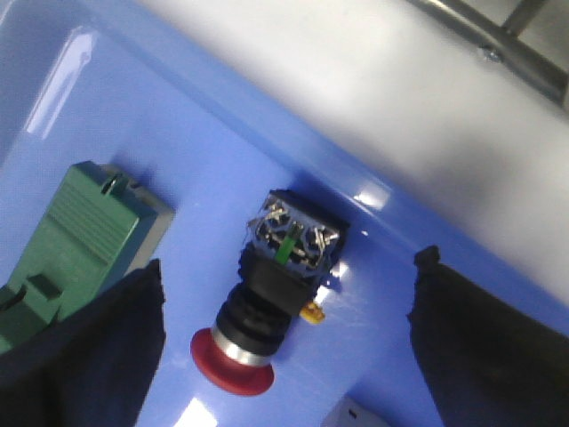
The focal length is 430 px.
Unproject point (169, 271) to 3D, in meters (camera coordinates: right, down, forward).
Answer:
(-0.057, 0.038, 0.214)

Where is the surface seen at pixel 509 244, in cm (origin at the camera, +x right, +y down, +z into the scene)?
(8.7, 1.9, 17.0)

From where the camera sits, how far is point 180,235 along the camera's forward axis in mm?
212

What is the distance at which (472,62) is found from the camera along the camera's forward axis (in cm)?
17.3

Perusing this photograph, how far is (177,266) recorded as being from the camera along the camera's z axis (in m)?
0.213

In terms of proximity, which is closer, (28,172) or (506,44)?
(506,44)

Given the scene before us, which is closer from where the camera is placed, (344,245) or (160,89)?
(344,245)

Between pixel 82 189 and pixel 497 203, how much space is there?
17.1 centimetres

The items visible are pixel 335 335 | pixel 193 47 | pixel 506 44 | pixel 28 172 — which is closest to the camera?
pixel 506 44

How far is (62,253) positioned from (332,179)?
0.124 meters

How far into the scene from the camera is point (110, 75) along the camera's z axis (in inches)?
8.44

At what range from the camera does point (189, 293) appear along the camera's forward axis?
0.212 meters

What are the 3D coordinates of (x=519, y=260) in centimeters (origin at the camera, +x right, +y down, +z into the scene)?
(9.0, 2.6, 16.9)

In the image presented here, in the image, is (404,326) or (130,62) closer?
(404,326)

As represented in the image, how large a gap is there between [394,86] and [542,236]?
8.1 cm

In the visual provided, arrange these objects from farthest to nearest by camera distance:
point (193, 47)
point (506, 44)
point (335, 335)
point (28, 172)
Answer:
point (28, 172) > point (335, 335) > point (193, 47) > point (506, 44)

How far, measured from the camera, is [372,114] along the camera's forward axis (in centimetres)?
18.3

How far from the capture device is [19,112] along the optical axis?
22.3cm

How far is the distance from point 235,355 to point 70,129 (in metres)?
0.141

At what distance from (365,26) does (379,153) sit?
53 millimetres

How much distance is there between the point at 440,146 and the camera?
17.6cm

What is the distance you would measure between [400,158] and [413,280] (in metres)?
0.051

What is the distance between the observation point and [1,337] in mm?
184
